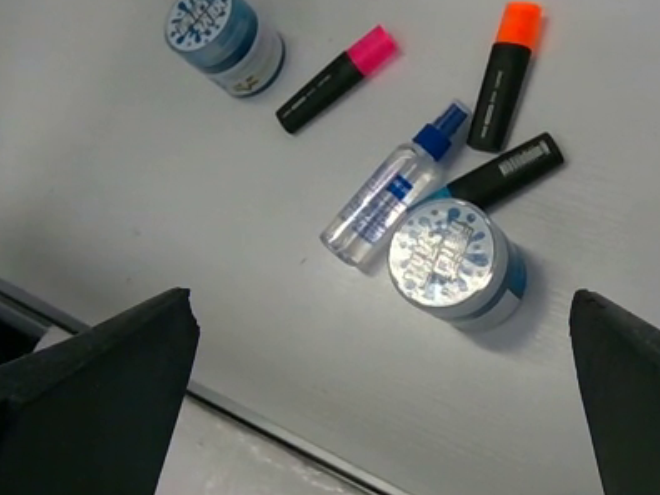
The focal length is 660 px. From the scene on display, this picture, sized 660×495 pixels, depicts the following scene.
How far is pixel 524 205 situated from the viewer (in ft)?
1.33

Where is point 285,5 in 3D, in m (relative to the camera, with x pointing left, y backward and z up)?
(0.037, -0.548, 0.203)

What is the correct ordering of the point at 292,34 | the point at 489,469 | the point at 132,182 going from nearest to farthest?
the point at 489,469 → the point at 292,34 → the point at 132,182

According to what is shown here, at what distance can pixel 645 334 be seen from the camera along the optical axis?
107 millimetres

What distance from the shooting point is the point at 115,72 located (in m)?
0.63

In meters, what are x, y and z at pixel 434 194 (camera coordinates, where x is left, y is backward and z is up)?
(-0.069, -0.426, 0.035)

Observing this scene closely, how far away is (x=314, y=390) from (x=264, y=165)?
17.8 cm

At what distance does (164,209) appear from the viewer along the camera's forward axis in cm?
55.2

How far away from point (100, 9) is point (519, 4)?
431 mm

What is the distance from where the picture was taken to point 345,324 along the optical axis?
1.465 feet

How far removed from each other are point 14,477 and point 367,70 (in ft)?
1.41

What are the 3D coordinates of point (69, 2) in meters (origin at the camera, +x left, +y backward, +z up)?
(0.266, -0.690, 0.252)

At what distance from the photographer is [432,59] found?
0.47 meters

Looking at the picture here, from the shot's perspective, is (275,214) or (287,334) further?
(275,214)

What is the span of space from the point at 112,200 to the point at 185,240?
0.10 m

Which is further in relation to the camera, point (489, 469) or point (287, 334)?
point (287, 334)

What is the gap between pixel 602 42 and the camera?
40.7 cm

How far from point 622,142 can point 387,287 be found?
17.7 centimetres

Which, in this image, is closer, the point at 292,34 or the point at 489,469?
the point at 489,469

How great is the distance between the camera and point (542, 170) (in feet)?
1.30

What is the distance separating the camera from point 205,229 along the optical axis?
526 millimetres

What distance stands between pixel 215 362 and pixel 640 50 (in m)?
0.36

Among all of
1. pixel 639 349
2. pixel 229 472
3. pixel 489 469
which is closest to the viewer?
pixel 639 349
